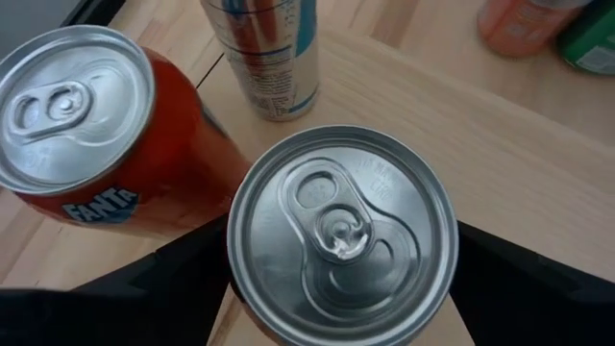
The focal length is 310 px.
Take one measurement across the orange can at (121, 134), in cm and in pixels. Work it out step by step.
True size ≈ 5.8 cm
Edges: (113, 227), (131, 41)
Size in the image = √((131 - 113)² + (227 - 41)²) = 187 px
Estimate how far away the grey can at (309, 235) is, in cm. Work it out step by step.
True size ≈ 6.1 cm
Edges: (228, 235), (457, 235)
Size in the image = 457 - 228 = 229 px
Depth = focal length × true size / size in the image = 310 × 6.1 / 229 = 8.3 cm
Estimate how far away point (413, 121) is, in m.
0.219
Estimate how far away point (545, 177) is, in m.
0.203
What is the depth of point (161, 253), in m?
0.073
